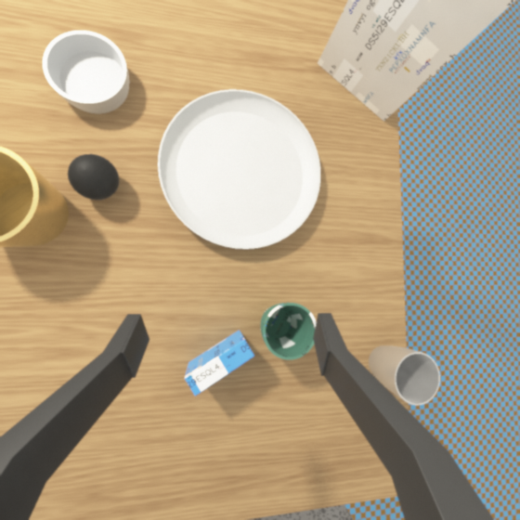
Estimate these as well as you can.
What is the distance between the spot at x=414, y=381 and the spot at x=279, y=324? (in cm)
15.5 centimeters
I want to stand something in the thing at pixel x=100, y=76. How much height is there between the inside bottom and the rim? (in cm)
1.8 centimeters
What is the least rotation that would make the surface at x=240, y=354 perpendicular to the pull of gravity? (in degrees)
0 degrees
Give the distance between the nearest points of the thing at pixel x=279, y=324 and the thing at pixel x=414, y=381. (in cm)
8.5 centimeters
